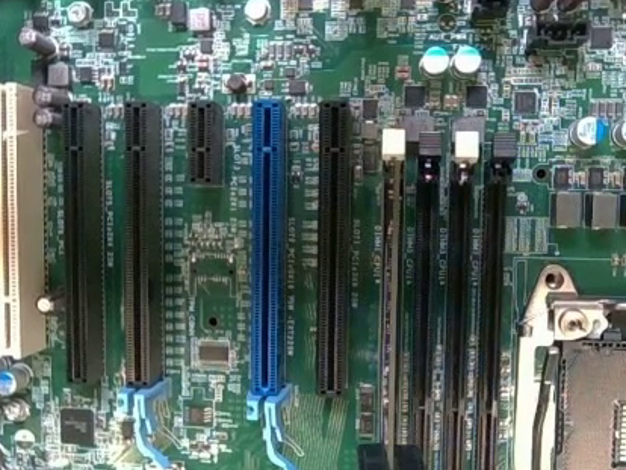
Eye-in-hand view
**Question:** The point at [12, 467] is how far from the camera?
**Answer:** around 209 mm

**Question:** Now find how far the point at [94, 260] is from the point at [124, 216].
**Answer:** around 17 mm

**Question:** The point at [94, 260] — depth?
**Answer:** around 197 mm

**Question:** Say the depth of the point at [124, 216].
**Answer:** around 198 mm

